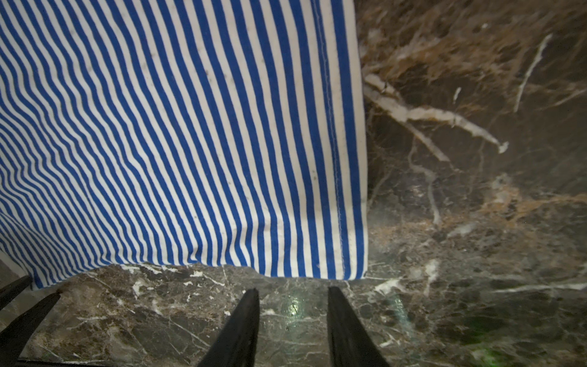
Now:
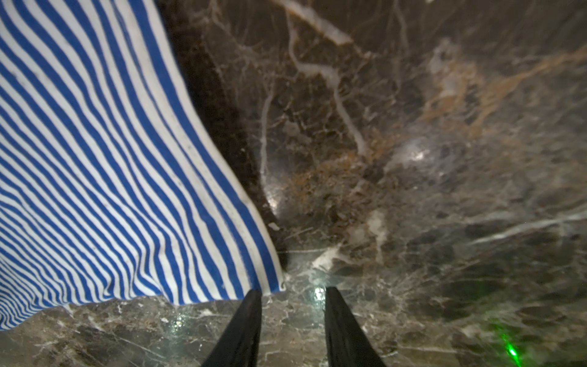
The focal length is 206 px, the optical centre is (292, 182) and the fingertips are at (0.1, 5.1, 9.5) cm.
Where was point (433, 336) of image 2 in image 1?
[449, 355]
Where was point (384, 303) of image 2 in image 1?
[420, 324]
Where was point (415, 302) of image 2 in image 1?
[443, 327]
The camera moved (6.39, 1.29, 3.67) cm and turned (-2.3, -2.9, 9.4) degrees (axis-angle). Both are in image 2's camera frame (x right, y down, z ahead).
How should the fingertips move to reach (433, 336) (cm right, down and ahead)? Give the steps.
In image 1: (449, 355)
Lens distortion: small
Without the rotation = (449, 355) rotated by (2.3, 2.9, -9.4) degrees = (487, 320)
Parallax in x = 487 − 433 = 54 px
Pixels from centre = 487 − 292 = 195 px
Depth = (focal length × move right − pixels from centre × move ahead) ÷ parallax = (206 × 6.39 − 195 × 3.67) ÷ 54 = (1316.34 − 715.65) ÷ 54 = 600.69 ÷ 54 = 11.1 cm
Right of the camera ≈ 7.6 cm
Down from the camera ≈ 7.8 cm
Offset = (right, down, depth) − fingertips = (7.6, 7.8, 11.1) − (0.1, 5.1, 9.5) = (7.5, 2.7, 1.6) cm
Between the fingers? no
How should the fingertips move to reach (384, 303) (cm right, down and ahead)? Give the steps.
In image 1: (420, 324)
Lens distortion: small
Without the rotation = (420, 324) rotated by (2.3, 2.9, -9.4) degrees = (453, 293)
Parallax in x = 453 − 384 = 69 px
Pixels from centre = 453 − 292 = 161 px
Depth = (focal length × move right − pixels from centre × move ahead) ÷ parallax = (206 × 6.39 − 161 × 3.67) ÷ 69 = (1316.34 − 590.87) ÷ 69 = 725.47 ÷ 69 = 10.5 cm
Right of the camera ≈ 4.7 cm
Down from the camera ≈ 5.7 cm
Offset = (right, down, depth) − fingertips = (4.7, 5.7, 10.5) − (0.1, 5.1, 9.5) = (4.6, 0.6, 1.0) cm
Between the fingers? maybe
